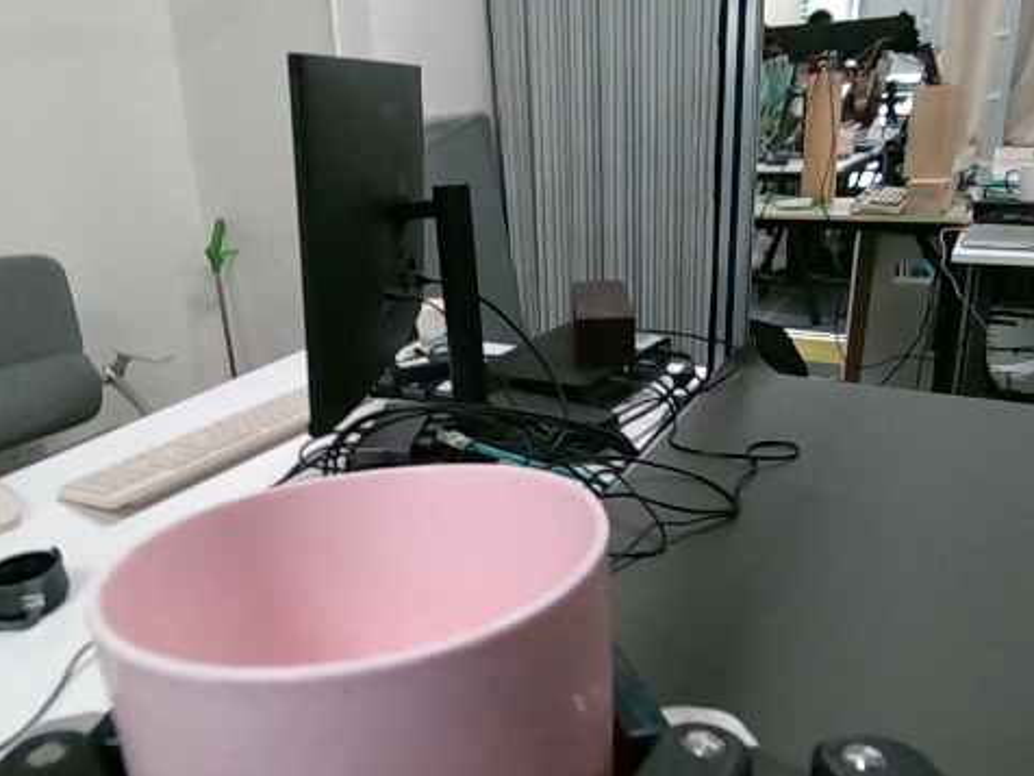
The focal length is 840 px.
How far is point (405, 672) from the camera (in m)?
0.09
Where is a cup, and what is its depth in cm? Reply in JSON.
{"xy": [357, 666], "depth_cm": 8.9}
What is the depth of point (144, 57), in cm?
241.4
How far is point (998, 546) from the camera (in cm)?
76.3
